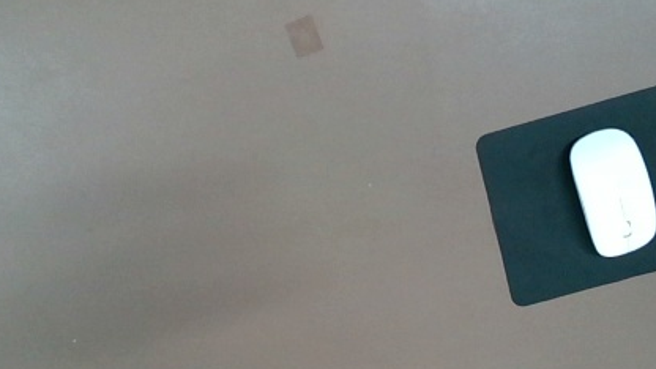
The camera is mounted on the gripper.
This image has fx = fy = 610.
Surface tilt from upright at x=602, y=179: 85 deg
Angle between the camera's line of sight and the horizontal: 79 deg
